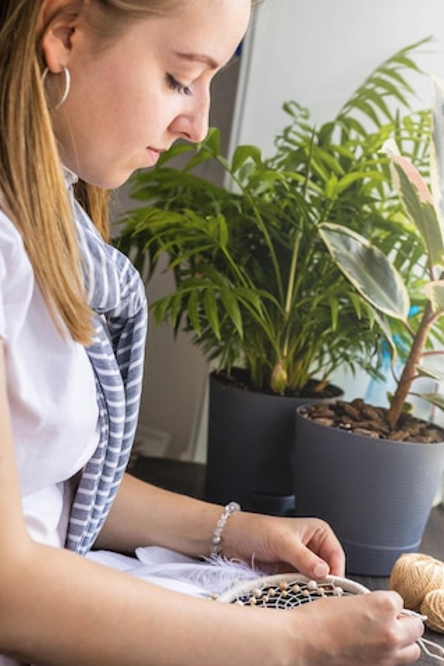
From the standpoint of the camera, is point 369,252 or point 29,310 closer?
point 29,310

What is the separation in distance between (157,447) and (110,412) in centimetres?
97

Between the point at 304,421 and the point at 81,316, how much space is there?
20.6 inches

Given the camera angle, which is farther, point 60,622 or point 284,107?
point 284,107

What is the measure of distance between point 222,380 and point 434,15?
0.68m

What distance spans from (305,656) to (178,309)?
0.80m

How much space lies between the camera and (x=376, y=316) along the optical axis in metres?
1.36

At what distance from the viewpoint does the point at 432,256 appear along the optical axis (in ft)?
4.32

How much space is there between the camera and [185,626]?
82cm

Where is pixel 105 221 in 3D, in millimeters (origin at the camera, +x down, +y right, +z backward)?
(-120, -126, -1173)

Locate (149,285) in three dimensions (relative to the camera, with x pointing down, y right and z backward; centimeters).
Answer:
(-9, -14, -204)

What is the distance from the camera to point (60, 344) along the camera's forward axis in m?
0.90

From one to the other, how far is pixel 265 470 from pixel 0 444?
0.77 metres

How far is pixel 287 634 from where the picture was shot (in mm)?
866

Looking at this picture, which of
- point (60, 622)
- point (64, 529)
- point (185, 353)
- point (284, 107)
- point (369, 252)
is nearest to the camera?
point (60, 622)

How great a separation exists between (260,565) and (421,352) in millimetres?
367

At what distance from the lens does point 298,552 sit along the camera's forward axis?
1098mm

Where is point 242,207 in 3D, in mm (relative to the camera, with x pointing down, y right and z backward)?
(-177, 30, -1533)

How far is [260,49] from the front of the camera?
5.77ft

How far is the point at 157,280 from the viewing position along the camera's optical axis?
6.65ft

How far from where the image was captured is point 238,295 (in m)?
1.45

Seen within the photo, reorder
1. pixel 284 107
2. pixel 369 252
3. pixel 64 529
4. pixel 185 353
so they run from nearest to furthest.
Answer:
pixel 64 529, pixel 369 252, pixel 284 107, pixel 185 353

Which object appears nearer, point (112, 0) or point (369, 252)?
point (112, 0)
